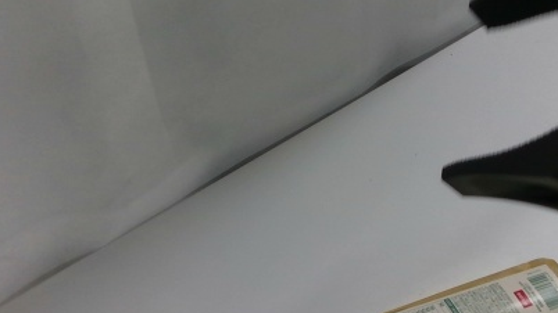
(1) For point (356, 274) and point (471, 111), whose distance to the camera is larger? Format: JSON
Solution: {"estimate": "point (471, 111)"}
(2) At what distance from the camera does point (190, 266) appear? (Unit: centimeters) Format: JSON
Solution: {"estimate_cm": 50.0}
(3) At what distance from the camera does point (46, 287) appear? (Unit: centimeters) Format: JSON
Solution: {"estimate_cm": 51.5}
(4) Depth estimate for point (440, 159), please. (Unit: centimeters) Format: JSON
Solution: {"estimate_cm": 51.5}
